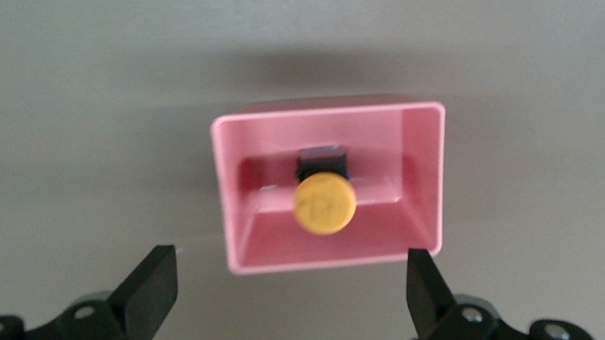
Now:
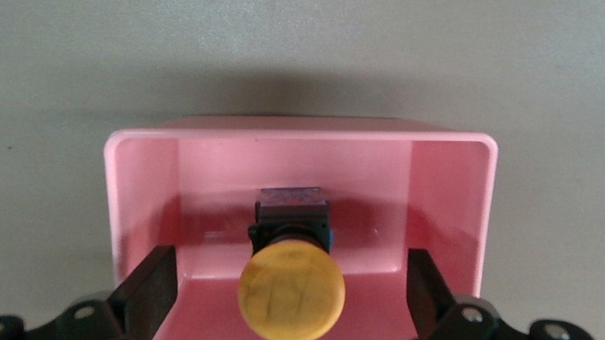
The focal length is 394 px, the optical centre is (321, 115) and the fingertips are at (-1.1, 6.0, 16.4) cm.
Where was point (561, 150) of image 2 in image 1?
[514, 107]
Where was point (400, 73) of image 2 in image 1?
[389, 51]
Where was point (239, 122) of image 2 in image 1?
[284, 105]
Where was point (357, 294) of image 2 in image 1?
[372, 215]
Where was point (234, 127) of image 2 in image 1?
[282, 109]
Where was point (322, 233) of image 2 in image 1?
[342, 171]
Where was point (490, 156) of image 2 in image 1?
[441, 117]
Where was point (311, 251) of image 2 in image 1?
[334, 178]
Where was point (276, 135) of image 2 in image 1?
[309, 112]
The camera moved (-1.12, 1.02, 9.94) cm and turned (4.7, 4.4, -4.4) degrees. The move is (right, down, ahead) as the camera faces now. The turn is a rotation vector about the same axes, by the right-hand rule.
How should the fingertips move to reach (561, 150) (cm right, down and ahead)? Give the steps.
In image 1: (514, 107)
Lens distortion: small
With the camera's turn undone = (514, 107) rotated by (-4.7, -4.4, 4.4) degrees = (477, 152)
Parallax in x = 477 - 561 = -84 px
Pixels from centre = 477 - 321 = 156 px
Depth = (focal length × move right - pixels from centre × move ahead) / parallax = (394 × (-1.12) - 156 × 9.94) / (-84) = (-441.28 - 1550.64) / (-84) = -1991.92 / (-84) = 23.7 cm
Right of the camera ≈ 14.6 cm
Down from the camera ≈ 2.2 cm
Offset = (right, down, depth) - fingertips = (14.6, 2.2, 23.7) - (-1.1, 6.0, 16.4) = (15.7, -3.8, 7.3) cm
Would closing now pinch that exact spot? no
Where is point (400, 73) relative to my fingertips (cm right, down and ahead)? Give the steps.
In image 1: (389, 51)
Lens distortion: small
With the camera's turn undone = (389, 51) rotated by (-4.7, -4.4, 4.4) degrees = (361, 88)
Parallax in x = 361 - 400 = -39 px
Pixels from centre = 361 - 321 = 40 px
Depth = (focal length × move right - pixels from centre × move ahead) / parallax = (394 × (-1.12) - 40 × 9.94) / (-39) = (-441.28 - 397.6) / (-39) = -838.88 / (-39) = 21.5 cm
Right of the camera = (x - centre x) × depth / focal length = (400 - 321) × 21.5 / 394 = 4.3 cm
Down from the camera = (y - centre y) × depth / focal length = (73 - 115) × 21.5 / 394 = -2.3 cm
Offset = (right, down, depth) - fingertips = (4.3, -2.3, 21.5) - (-1.1, 6.0, 16.4) = (5.4, -8.3, 5.1) cm
Would closing now pinch that exact spot? no
